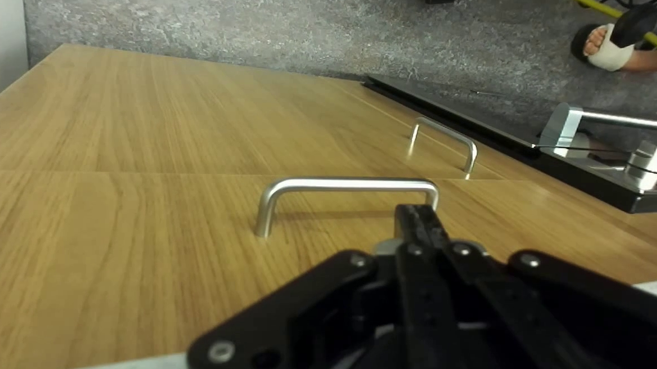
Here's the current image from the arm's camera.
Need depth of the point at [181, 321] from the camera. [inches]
Around 6.0 in
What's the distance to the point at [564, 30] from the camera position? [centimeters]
Around 116.1 cm
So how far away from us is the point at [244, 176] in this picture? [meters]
Around 0.277 m
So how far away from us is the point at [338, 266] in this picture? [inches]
Around 4.6 in
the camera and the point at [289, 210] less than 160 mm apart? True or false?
False
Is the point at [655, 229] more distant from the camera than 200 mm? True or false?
True
